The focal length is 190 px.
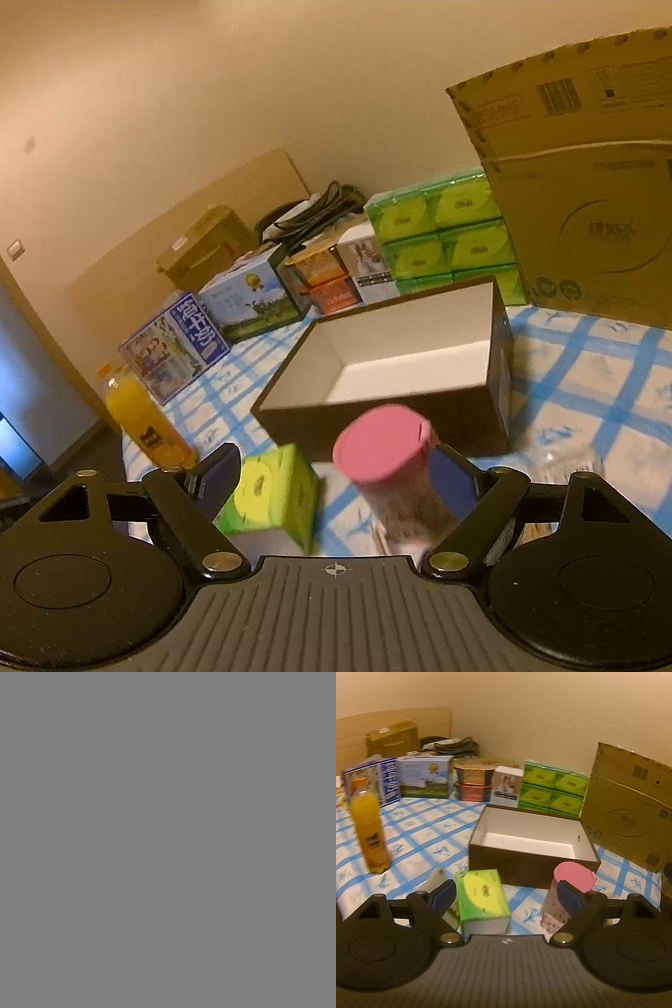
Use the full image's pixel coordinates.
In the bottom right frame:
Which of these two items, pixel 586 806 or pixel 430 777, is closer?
pixel 586 806

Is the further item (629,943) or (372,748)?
(372,748)

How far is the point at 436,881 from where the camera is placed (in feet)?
1.241

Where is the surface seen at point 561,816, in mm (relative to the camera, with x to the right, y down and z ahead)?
(203, -81, 655)

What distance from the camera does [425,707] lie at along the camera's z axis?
1.369m

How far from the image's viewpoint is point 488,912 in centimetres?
34.9

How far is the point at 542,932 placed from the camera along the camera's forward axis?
0.402 metres

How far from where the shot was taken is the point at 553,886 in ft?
1.261

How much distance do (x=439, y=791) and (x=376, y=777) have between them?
1.099 feet

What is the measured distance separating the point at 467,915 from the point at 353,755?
60.19 inches

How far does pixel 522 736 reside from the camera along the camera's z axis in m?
1.305

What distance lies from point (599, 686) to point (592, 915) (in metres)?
1.345

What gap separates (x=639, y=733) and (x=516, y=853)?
1.067m

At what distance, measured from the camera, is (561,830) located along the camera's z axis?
2.224 ft

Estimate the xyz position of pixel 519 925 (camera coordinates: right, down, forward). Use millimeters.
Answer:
(36, 197, 417)

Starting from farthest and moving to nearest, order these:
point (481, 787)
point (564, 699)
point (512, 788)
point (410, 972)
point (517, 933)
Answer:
point (564, 699), point (481, 787), point (512, 788), point (517, 933), point (410, 972)

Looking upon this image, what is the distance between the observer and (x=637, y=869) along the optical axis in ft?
2.003
